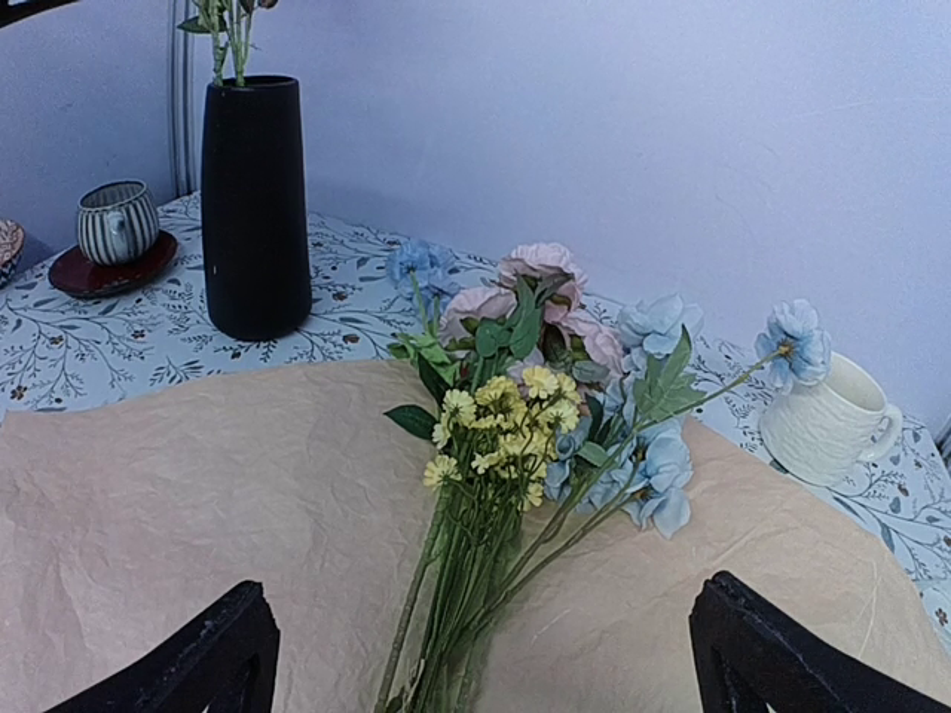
A card covers exactly one half of the image, left or right. Which half must it be if the pale blue bloom at [648, 327] is hidden? Right
If the image were mirrored left to right before planning, on which side, left or right, would the black vase at [253, 149] appear? Right
If you swept your eyes down from the top edge of the picture, which of the black vase at [253, 149] or the green leaf at [418, 422] would you come to first? The black vase
To slide the black vase at [253, 149] away from the green leaf at [418, 422], which way should I push it, left or right, from the camera's view? Left
